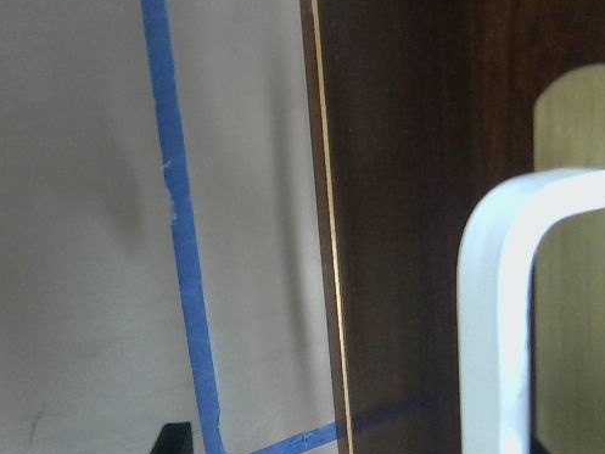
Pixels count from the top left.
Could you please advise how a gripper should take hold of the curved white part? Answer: Grasp it gently but firmly from both sides.
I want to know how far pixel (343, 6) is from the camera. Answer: roughly 22 cm
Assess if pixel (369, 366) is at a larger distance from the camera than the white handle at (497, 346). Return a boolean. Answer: true
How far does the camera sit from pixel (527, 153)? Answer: roughly 15 cm
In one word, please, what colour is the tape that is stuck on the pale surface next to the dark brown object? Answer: Blue
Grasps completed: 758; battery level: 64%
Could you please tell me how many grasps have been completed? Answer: 758 grasps
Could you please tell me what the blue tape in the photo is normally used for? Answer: It is normally used for marking out areas or masking surfaces.
